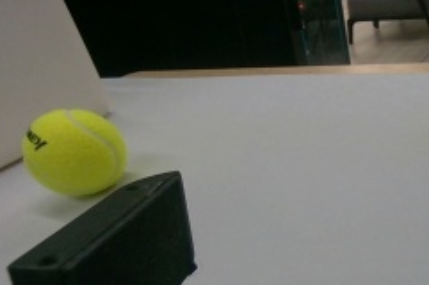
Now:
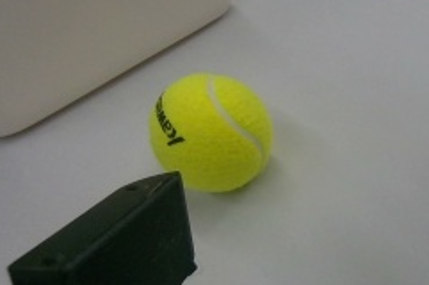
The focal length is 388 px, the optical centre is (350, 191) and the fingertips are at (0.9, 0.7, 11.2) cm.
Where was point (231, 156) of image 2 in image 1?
[85, 150]
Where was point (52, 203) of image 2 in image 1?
out of view
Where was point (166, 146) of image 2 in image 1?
[34, 152]
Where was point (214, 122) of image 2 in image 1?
[71, 129]
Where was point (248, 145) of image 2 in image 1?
[102, 146]
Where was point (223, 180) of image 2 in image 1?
[82, 172]
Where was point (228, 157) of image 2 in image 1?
[83, 151]
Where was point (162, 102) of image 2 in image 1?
[31, 126]
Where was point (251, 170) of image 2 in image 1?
[107, 169]
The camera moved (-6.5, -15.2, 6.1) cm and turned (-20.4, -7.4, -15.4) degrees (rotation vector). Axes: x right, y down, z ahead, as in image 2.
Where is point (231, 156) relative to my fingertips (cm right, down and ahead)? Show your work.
In image 1: (85, 150)
Lens distortion: small
With the camera's turn undone = (85, 150) rotated by (20.4, 7.4, 15.4) degrees = (162, -61)
Disparity in y = -61 − 156 = -217 px
Pixels from centre = -61 − 191 = -252 px
Depth = (focal length × move down − pixels from centre × move ahead) ÷ disparity = (388 × (-15.2) − (-252) × 6.1) ÷ (-217) = (-5897.6 − (-1537.2)) ÷ (-217) = -4360.4 ÷ (-217) = 20.1 cm
Right of the camera = (x − centre x) × depth ÷ focal length = (231 − 350) × 20.1 ÷ 388 = -6.2 cm
Down from the camera = (y − centre y) × depth ÷ focal length = (156 − 191) × 20.1 ÷ 388 = -1.8 cm
Offset = (right, down, depth) − fingertips = (-6.2, -1.8, 20.1) − (0.9, 0.7, 11.2) = (-7.1, -2.5, 8.9) cm
If I closed now, would that point be between the fingertips? no
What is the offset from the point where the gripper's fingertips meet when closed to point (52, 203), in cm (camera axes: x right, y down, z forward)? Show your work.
In image 1: out of view, so can't triangulate
Estimated depth ≈ 23.8 cm
Right of the camera = (x − centre x) × depth ÷ focal length = (52 − 350) × 23.8 ÷ 388 = -18.3 cm
Down from the camera = (y − centre y) × depth ÷ focal length = (203 − 191) × 23.8 ÷ 388 = 0.7 cm
Offset = (right, down, depth) − fingertips = (-18.3, 0.7, 23.8) − (0.9, 0.7, 11.2) = (-19.2, 0.0, 12.6) cm
If I closed now, would that point be between the fingertips? no
